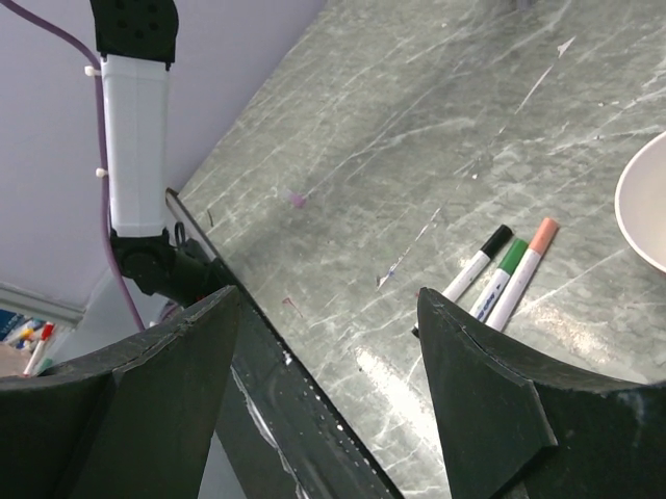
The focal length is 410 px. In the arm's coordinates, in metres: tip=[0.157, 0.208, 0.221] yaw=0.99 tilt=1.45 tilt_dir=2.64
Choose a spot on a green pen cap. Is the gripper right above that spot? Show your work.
Green pen cap: at (510, 262)
Spot straight below the gripper: (506, 398)
Error right in the image ≈ 0.026 m
Error up in the image ≈ 0.102 m
Image right, in the arm's axes = (cos(yaw), sin(yaw)) = (cos(0.99), sin(0.99)) = (0.549, 0.836)
Image up, in the arm's axes = (-sin(yaw), cos(yaw)) = (-0.836, 0.549)
Move = error right · image right + error up · image up = 0.026 · (0.549, 0.836) + 0.102 · (-0.836, 0.549) = (-0.071, 0.078) m
New position = tip + move = (0.157, 0.208) + (-0.071, 0.078) = (0.086, 0.286) m
Distance to move = √((-0.071)² + 0.078²) = 0.105 m
Lined up (within 0.02 m)? 0.105 ≥ 0.02, so no
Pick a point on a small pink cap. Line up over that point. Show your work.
Small pink cap: at (546, 231)
Spot straight below the gripper: (506, 398)
Error right in the image ≈ 0.059 m
Error up in the image ≈ 0.120 m
Image right, in the arm's axes = (cos(yaw), sin(yaw)) = (cos(0.99), sin(0.99)) = (0.549, 0.836)
Image up, in the arm's axes = (-sin(yaw), cos(yaw)) = (-0.836, 0.549)
Move = error right · image right + error up · image up = 0.059 · (0.549, 0.836) + 0.120 · (-0.836, 0.549) = (-0.068, 0.115) m
New position = tip + move = (0.157, 0.208) + (-0.068, 0.115) = (0.089, 0.323) m
Distance to move = √((-0.068)² + 0.115²) = 0.134 m
Lined up before moving (within 0.02 m)? 0.134 ≥ 0.02, so no
